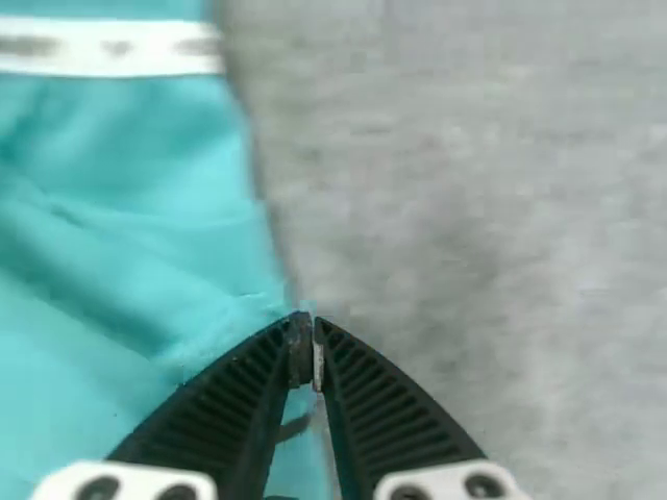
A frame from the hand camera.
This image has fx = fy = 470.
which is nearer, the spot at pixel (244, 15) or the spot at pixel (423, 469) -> the spot at pixel (423, 469)
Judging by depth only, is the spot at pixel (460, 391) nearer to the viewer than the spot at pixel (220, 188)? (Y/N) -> N
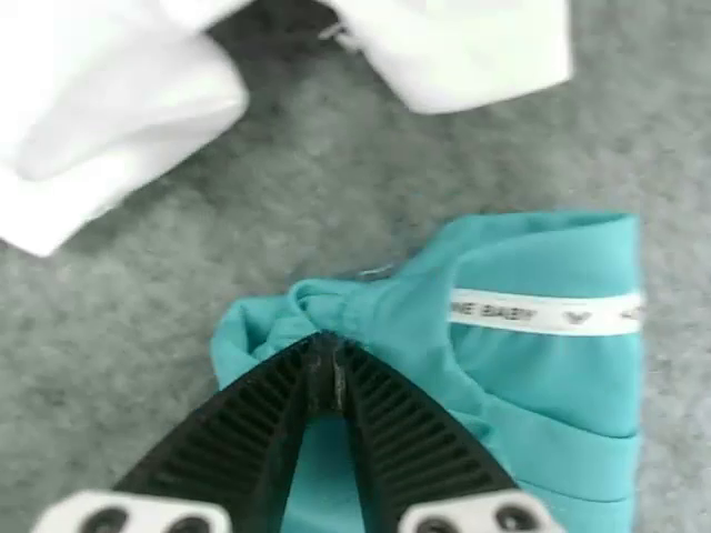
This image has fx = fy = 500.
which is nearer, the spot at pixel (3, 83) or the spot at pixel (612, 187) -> the spot at pixel (3, 83)
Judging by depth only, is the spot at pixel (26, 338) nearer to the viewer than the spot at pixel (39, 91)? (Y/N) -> N
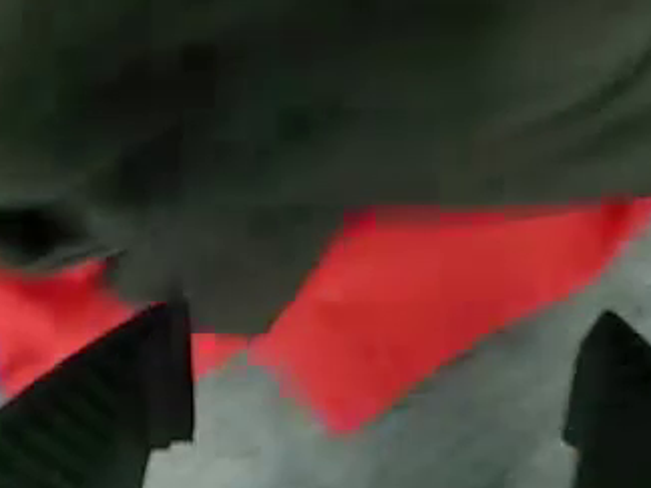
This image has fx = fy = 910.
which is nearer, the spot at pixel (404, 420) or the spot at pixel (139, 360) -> the spot at pixel (139, 360)
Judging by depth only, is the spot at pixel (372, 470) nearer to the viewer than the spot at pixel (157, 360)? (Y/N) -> N
